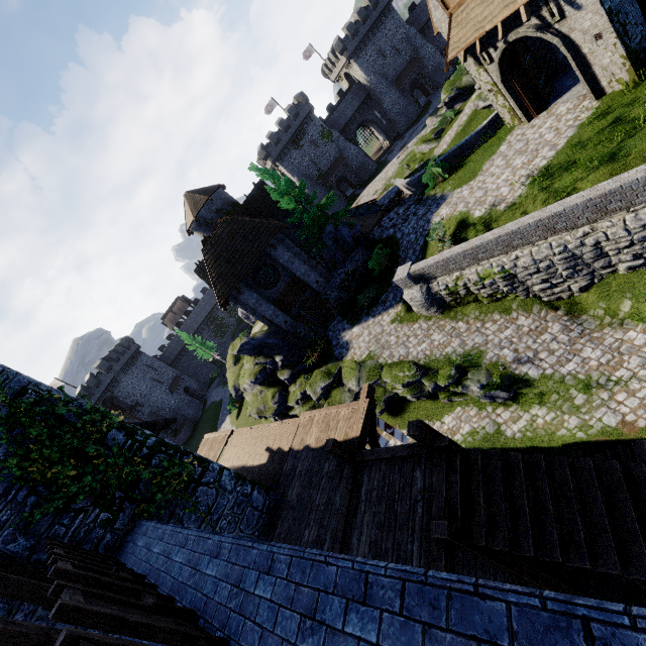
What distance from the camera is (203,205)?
31453mm

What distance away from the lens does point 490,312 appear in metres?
15.4

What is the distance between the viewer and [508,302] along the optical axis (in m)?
14.7

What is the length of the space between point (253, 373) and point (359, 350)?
9.05m

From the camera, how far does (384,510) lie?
7766mm

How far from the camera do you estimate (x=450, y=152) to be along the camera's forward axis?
20016 mm

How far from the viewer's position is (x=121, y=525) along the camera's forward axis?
28.9 feet

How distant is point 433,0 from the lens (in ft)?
46.1

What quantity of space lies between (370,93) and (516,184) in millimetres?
54648

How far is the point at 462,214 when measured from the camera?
1603cm

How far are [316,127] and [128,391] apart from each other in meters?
52.6

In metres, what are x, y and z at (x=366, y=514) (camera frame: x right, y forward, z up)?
(1.10, 8.09, -4.79)

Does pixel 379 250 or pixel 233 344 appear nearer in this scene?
pixel 379 250

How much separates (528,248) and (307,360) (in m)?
14.8

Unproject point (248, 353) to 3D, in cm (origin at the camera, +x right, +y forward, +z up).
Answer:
(-565, 2459, -234)

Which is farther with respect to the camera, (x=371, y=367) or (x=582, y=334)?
(x=371, y=367)

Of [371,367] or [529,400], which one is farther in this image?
[371,367]

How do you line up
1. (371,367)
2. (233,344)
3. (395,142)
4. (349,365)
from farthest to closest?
(395,142)
(233,344)
(349,365)
(371,367)

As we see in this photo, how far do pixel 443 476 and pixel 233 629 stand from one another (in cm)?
498

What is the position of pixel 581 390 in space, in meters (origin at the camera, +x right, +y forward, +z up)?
(9.12, 11.38, -2.36)

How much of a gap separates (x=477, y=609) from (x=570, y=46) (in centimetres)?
1742

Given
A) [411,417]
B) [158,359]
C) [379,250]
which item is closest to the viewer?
[411,417]

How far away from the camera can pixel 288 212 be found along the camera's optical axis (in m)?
33.1
